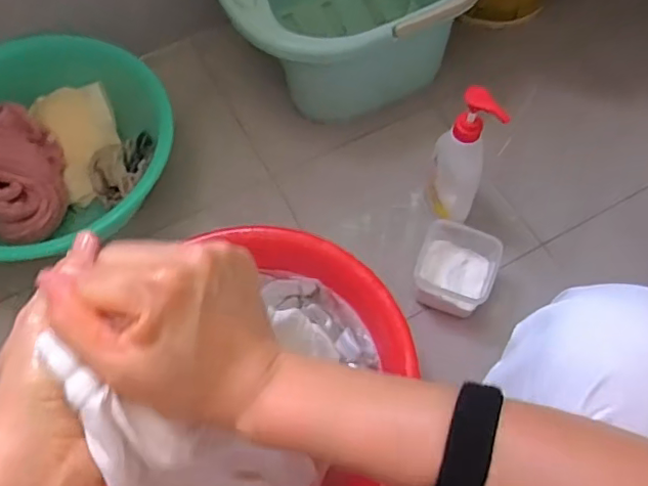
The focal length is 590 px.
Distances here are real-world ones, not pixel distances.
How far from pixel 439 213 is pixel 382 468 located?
59.8 centimetres

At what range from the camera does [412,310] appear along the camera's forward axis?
846 mm

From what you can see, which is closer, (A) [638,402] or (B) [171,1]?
(A) [638,402]

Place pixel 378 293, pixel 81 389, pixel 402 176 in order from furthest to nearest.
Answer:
pixel 402 176
pixel 378 293
pixel 81 389

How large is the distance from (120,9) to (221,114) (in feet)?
0.812

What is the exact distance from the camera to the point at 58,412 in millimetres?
282

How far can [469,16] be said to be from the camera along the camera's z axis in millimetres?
1033

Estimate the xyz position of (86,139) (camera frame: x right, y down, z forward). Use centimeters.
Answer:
(-36.4, -15.9, 93.4)

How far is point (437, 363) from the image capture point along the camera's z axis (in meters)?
0.826

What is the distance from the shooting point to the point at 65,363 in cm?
28.5

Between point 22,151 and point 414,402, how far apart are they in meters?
0.780

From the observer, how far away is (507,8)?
996 millimetres

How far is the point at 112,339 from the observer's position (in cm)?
28.8

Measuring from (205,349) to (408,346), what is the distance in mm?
424

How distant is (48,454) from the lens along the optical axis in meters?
0.278

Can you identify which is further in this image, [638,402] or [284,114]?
[284,114]

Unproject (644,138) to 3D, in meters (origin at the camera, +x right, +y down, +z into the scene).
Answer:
(0.522, -0.170, 0.929)

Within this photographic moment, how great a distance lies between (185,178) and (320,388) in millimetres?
694

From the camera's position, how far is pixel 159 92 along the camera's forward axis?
0.847 meters

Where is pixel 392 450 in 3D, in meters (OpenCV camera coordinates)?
(0.033, 0.100, 0.282)

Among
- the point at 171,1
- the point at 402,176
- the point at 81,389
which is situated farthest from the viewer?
the point at 171,1

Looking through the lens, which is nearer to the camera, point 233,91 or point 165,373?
point 165,373

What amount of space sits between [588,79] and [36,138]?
0.889m
